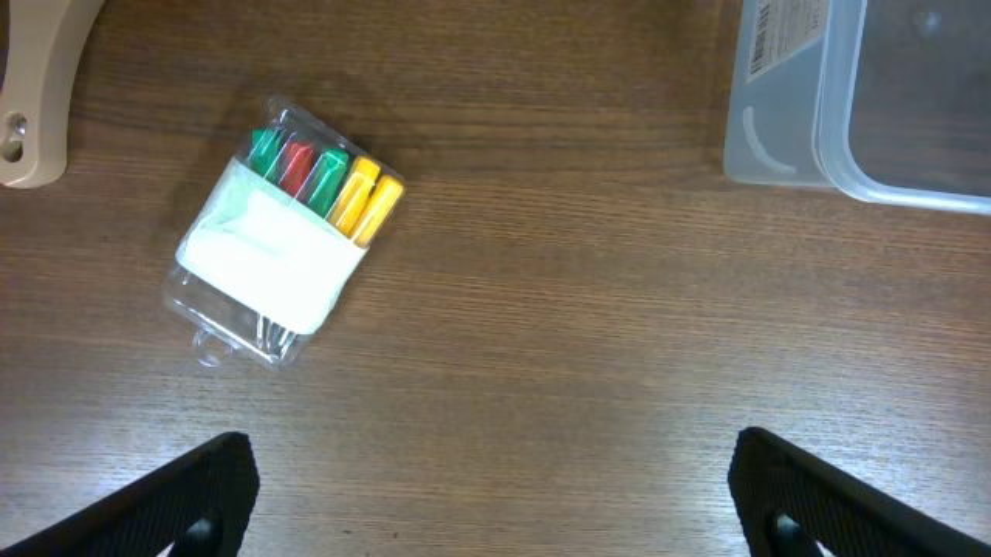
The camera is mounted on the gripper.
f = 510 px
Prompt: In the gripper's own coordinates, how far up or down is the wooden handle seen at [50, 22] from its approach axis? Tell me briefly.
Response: It's 7.7 cm up in the gripper's frame.

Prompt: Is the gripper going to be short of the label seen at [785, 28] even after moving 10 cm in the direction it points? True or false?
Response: True.

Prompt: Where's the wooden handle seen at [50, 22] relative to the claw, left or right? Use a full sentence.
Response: To center on the wooden handle seen at [50, 22], the arm must translate left.

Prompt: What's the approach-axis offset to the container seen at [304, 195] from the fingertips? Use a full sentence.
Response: Along the tool axis, the container seen at [304, 195] sits beyond the tool tip by 14.5 cm.

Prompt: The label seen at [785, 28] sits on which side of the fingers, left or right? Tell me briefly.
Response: The label seen at [785, 28] lies to the gripper's right.

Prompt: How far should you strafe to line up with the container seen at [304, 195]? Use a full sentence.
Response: The lateral offset of the container seen at [304, 195] from the gripper fingertips is 8.5 cm to the left.

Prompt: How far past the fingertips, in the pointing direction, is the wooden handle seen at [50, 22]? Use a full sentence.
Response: Ignoring sideways offset, the wooden handle seen at [50, 22] is ahead of the fingertips along the approach axis by 17.8 cm.

